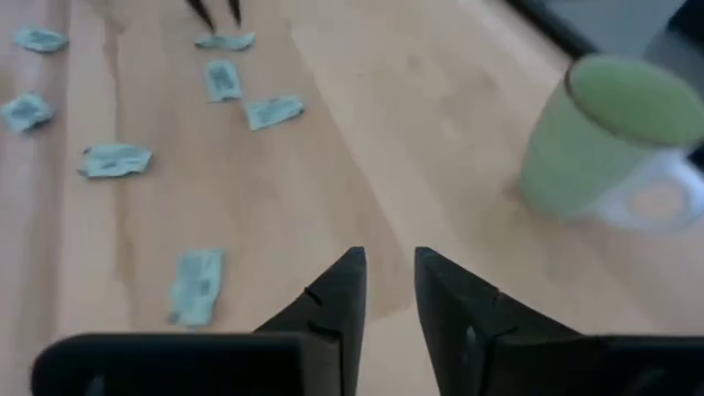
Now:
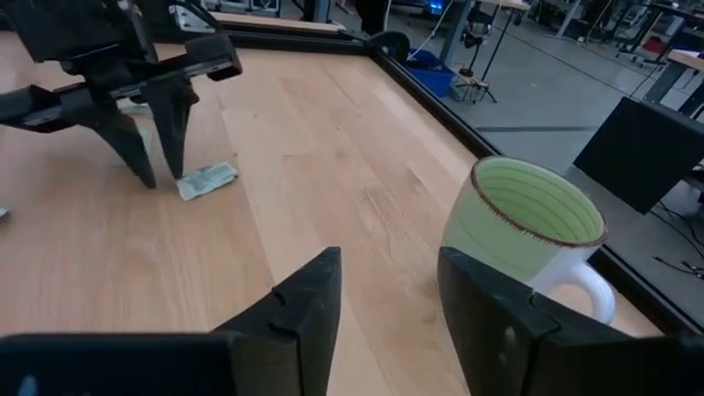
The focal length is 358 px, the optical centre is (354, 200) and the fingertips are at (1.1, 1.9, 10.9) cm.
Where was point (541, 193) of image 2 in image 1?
[640, 89]
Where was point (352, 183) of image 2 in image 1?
[428, 91]
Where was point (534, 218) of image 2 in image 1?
[631, 116]
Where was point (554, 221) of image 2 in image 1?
[654, 118]
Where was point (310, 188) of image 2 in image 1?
[389, 102]
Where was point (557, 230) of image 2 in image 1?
[655, 127]
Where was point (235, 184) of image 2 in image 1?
[303, 116]
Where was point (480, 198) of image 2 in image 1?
[574, 106]
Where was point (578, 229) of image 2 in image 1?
[678, 126]
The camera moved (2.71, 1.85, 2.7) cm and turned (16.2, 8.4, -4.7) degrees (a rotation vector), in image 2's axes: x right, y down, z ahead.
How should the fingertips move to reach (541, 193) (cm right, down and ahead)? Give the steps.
Match in image 1: (640, 89)
Lens distortion: small
Without the rotation = (640, 89) rotated by (-16.2, -8.4, 4.7) degrees = (558, 217)
Parallax in y = 217 - 193 = 24 px
Pixels from centre = 217 - 200 = 17 px
Depth = (focal length × move down - pixels from centre × move ahead) / parallax = (358 × 1.85 - 17 × 2.7) / 24 = (662.3 - 45.9) / 24 = 616.4 / 24 = 25.7 cm
Right of the camera ≈ 13.6 cm
Down from the camera ≈ -0.5 cm
From the fingertips = (right, down, depth) - fingertips = (13.6, -0.5, 25.7) - (1.1, 1.9, 10.9) = (12.5, -2.4, 14.8) cm
Between the fingers? no
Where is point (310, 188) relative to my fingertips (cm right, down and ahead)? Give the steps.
Match in image 1: (389, 102)
Lens distortion: small
Without the rotation = (389, 102) rotated by (-16.2, -8.4, 4.7) degrees = (339, 207)
Parallax in x = 339 - 310 = 29 px
Pixels from centre = 339 - 354 = -15 px
Depth = (focal length × move right - pixels from centre × move ahead) / parallax = (358 × 2.71 - (-15) × 2.7) / 29 = (970.18 - (-40.5)) / 29 = 1010.68 / 29 = 34.9 cm
Right of the camera = (x - centre x) × depth / focal length = (310 - 354) × 34.9 / 358 = -4.3 cm
Down from the camera = (y - centre y) × depth / focal length = (188 - 200) × 34.9 / 358 = -1.2 cm
From the fingertips = (right, down, depth) - fingertips = (-4.3, -1.2, 34.9) - (1.1, 1.9, 10.9) = (-5.4, -3.1, 24.0) cm
Between the fingers? no
